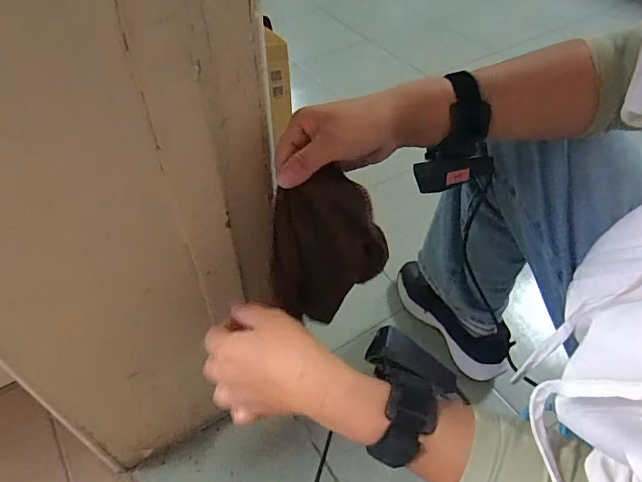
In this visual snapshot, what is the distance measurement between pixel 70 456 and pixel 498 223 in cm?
67.6

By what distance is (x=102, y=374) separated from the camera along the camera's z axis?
49.5 centimetres

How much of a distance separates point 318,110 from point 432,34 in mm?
1514

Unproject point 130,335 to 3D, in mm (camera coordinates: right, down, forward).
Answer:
(-197, 97, 481)

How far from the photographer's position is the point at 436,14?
1756 mm

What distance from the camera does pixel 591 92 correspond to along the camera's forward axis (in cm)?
39.6

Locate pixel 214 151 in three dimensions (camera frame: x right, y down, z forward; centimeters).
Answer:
(-8.9, -7.5, 39.3)

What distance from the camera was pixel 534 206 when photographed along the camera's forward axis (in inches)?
19.76

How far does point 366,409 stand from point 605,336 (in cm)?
15.7

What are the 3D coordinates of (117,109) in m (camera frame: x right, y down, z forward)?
(-0.142, -0.092, 0.324)

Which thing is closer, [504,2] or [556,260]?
[556,260]

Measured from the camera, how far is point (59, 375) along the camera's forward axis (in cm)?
46.0

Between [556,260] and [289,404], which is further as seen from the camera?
[556,260]

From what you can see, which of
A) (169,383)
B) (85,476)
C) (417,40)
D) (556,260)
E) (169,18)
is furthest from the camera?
(417,40)

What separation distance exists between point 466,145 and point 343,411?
25.1cm

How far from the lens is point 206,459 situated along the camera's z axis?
0.694m

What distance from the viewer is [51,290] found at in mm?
392

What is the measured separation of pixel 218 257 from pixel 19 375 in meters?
0.210

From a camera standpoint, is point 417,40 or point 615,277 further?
point 417,40

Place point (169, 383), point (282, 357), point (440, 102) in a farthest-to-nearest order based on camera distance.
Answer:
point (169, 383), point (440, 102), point (282, 357)

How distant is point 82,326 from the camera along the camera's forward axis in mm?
437

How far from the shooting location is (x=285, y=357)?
338 mm

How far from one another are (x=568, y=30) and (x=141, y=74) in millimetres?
1880
